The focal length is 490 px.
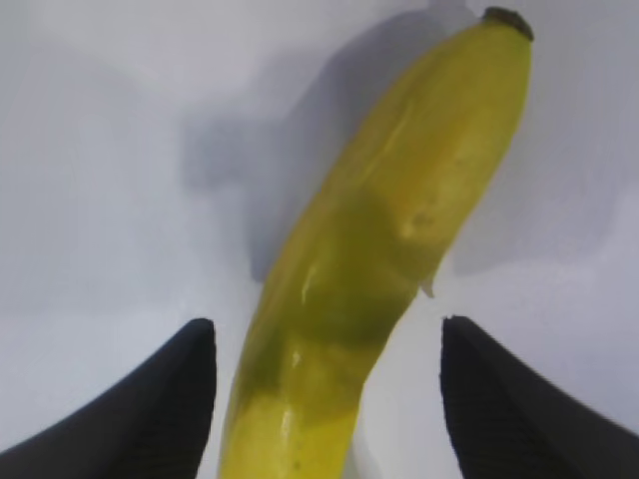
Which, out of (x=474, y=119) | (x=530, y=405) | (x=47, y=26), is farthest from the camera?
(x=47, y=26)

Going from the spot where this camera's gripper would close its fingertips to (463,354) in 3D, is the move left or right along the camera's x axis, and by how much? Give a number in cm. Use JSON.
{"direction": "right", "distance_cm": 2.7}

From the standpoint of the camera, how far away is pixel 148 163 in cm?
14.2

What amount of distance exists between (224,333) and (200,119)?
66 mm

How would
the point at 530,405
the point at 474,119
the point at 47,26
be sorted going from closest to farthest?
1. the point at 530,405
2. the point at 474,119
3. the point at 47,26

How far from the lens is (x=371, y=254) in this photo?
0.11m

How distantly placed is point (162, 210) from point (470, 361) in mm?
95

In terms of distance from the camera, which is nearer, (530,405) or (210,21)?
(530,405)

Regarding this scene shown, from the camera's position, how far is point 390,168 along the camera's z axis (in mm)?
108

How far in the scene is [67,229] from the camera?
0.15m

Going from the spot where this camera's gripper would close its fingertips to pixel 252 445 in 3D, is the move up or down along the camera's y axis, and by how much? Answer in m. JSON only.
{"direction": "down", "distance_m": 0.021}

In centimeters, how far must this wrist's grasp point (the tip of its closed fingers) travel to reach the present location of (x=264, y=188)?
5.2

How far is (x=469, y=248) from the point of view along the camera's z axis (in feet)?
0.49

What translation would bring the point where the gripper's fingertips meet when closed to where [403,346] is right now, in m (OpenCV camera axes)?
(0.024, 0.007, 0.035)

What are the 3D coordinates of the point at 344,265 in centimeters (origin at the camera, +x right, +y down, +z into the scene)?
(0.6, 1.0, 10.9)

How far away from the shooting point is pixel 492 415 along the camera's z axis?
0.290 feet

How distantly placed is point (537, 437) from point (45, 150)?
0.459 ft

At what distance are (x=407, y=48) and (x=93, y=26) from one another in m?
0.09

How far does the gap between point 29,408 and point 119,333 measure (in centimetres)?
4.0

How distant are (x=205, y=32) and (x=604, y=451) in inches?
5.04

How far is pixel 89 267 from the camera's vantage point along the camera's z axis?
14.9cm

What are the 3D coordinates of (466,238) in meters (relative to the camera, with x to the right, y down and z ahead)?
(0.044, 0.005, 0.148)

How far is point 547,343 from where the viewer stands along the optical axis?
6.12 inches

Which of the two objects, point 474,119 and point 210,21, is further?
point 210,21

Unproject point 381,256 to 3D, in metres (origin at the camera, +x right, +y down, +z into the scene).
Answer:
(0.014, 0.008, 0.109)

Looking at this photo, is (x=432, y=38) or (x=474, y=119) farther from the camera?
(x=432, y=38)

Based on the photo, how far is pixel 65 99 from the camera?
13.9 cm
